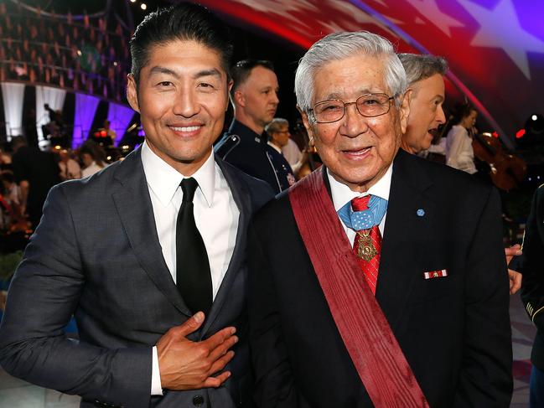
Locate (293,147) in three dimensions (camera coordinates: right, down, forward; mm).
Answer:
(337, -881, 9367)

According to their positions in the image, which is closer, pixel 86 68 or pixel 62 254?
pixel 62 254

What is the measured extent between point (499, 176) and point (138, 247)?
25.7 feet

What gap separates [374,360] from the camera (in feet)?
4.95

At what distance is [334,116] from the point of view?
1.62 m

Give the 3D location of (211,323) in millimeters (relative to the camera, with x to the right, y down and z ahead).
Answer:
(-170, 338, 1708)

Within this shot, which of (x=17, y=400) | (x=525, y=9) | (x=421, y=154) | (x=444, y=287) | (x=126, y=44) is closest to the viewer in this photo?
(x=444, y=287)

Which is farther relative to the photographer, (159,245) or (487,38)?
(487,38)

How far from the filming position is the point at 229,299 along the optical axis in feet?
5.74

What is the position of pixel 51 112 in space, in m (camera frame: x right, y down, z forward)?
(-5.60, -2.32, 15.41)

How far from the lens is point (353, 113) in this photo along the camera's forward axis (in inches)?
62.9

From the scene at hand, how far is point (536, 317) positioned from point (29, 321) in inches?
68.1

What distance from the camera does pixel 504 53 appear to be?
455 inches

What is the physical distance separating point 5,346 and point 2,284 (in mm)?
4110

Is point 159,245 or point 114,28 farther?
point 114,28

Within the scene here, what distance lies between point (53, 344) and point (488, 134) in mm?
8286

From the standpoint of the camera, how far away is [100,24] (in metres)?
18.4

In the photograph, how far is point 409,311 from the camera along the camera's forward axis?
4.99 feet

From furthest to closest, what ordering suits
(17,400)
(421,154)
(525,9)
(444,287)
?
(525,9), (421,154), (17,400), (444,287)

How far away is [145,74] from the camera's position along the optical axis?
69.1 inches

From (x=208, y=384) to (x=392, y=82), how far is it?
958 mm

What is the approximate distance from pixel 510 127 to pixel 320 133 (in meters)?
11.5

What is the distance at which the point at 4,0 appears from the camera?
60.7ft
